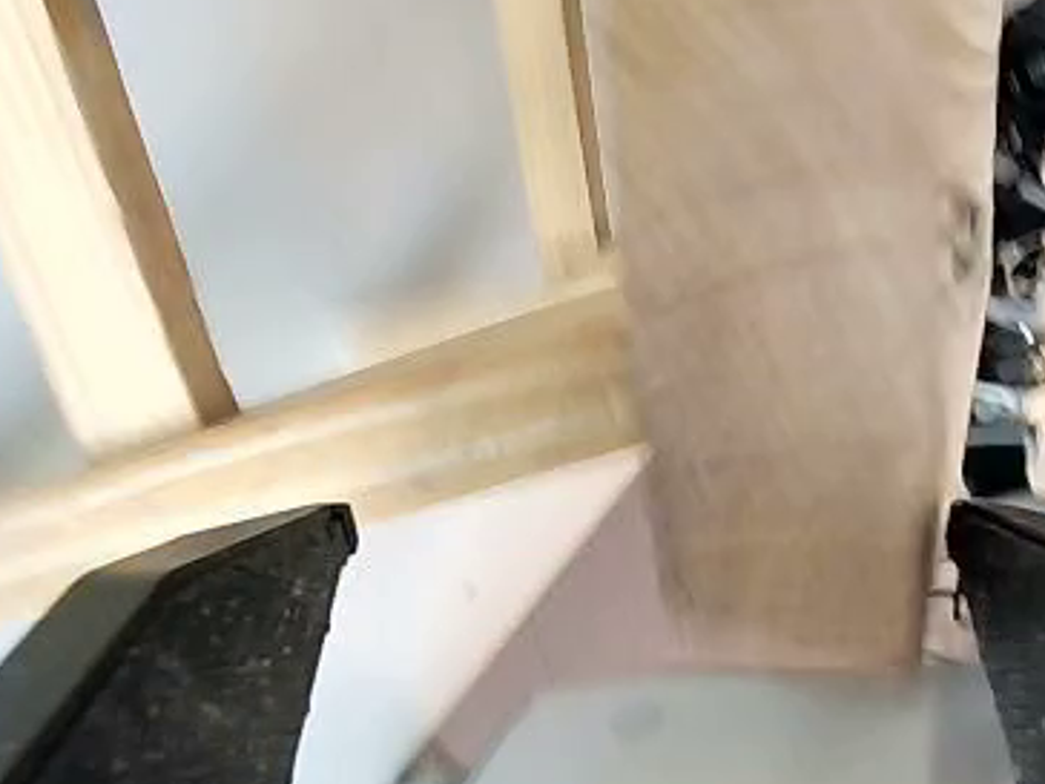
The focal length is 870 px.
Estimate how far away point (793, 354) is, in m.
0.087
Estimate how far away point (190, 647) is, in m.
0.069
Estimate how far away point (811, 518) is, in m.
0.093
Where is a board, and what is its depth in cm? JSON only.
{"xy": [785, 242], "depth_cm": 8.3}
